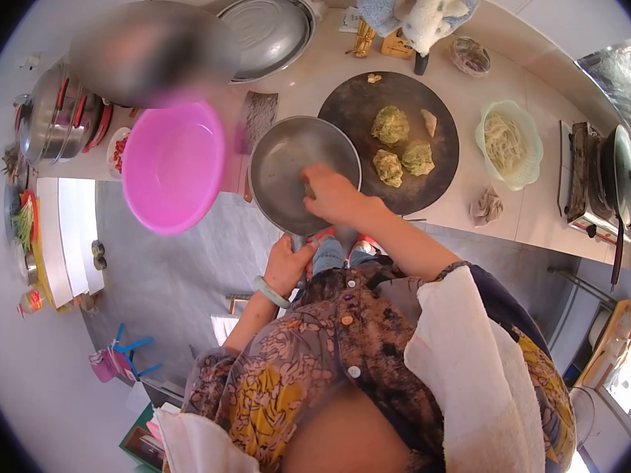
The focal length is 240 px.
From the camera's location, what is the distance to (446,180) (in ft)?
1.599

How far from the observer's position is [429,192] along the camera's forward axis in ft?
1.637

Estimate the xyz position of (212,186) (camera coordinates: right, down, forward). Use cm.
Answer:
(-21.8, -10.4, 47.4)

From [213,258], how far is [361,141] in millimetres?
1158

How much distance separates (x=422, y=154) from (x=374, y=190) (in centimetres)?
13.1

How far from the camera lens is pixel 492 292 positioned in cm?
20.7

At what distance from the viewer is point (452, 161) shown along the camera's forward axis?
472 mm

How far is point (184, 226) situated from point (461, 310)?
53.6 centimetres

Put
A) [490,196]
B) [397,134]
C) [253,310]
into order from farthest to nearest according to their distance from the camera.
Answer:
[490,196] → [397,134] → [253,310]

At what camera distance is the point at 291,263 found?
1.260ft

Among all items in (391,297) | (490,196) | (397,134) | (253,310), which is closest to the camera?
(391,297)

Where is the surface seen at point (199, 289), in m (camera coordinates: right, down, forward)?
(-0.745, 0.345, 1.403)

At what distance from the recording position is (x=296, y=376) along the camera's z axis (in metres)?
0.195

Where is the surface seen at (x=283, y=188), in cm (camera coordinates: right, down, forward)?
(-6.2, -9.3, 46.5)

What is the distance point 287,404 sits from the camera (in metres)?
0.170

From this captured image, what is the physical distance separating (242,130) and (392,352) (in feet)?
1.874

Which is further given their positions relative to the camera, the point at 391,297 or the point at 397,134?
the point at 397,134

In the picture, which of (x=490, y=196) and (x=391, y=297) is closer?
(x=391, y=297)

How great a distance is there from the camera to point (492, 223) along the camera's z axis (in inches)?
20.28

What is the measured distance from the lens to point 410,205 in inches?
20.01

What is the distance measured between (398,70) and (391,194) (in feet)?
1.111

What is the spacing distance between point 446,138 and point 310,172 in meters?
0.332
